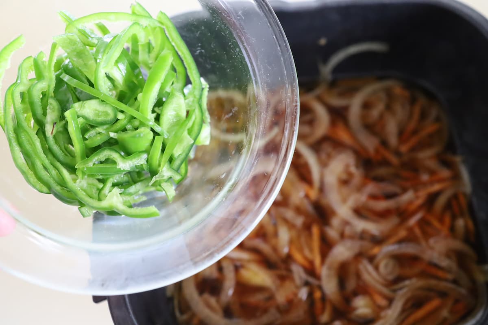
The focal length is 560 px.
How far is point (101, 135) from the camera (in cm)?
23.5
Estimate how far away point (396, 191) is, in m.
0.336
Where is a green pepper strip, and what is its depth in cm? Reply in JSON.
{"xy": [34, 140], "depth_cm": 23.2}
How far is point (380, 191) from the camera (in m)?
0.335
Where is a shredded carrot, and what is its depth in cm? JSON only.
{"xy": [316, 248], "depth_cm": 31.7}
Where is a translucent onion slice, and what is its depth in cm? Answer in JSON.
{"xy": [342, 205], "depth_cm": 32.8}
